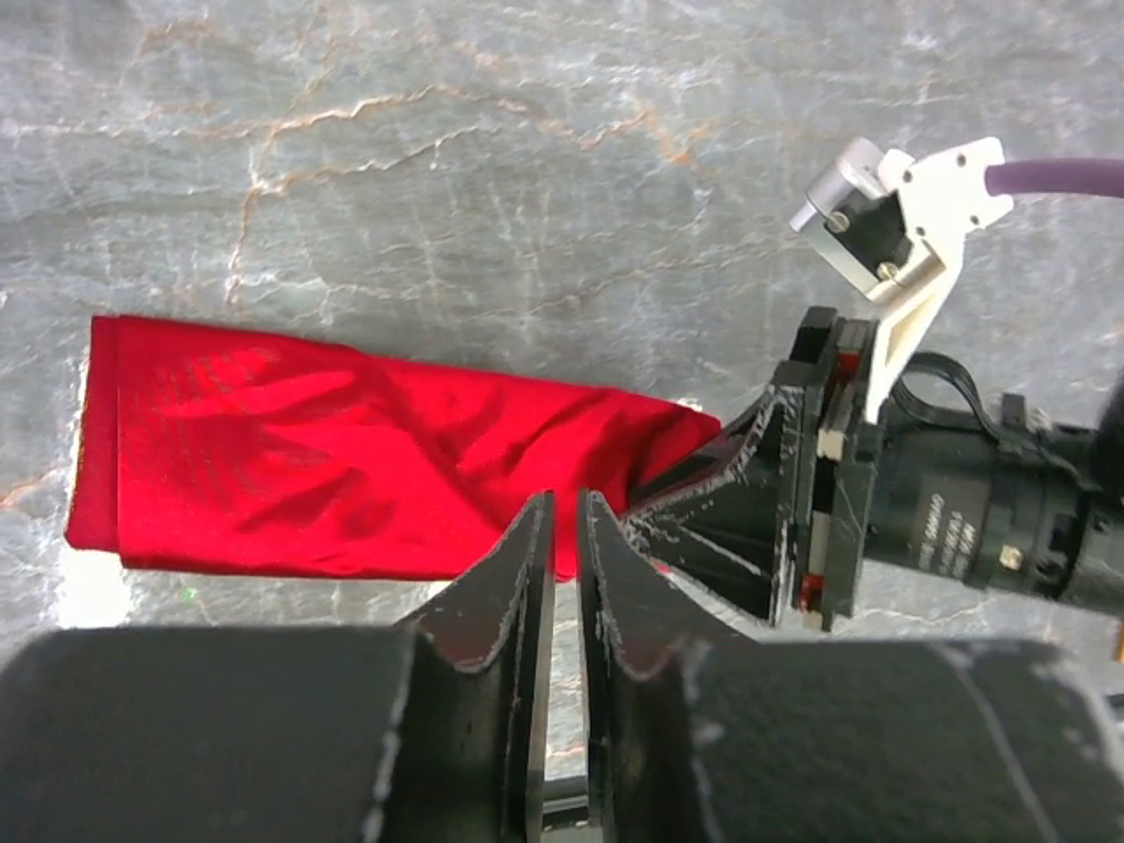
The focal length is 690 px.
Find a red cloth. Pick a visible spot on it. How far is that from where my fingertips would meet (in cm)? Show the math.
Where the fingertips would meet: pixel (564, 510), depth ≈ 14.9 cm
Red cloth: pixel (243, 452), depth ≈ 24.6 cm
Forward = object depth − fingertip depth = 24.6 − 14.9 = 9.7 cm
Right of the fingertips ≈ -11.7 cm
Down from the fingertips ≈ -0.8 cm
Total distance = √(forward² + right² + down²) = √(9.7² + (-11.7)² + (-0.8)²) = 15.2 cm
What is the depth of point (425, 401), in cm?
27.2
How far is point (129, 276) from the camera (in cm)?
23.4
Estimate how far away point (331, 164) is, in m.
0.259
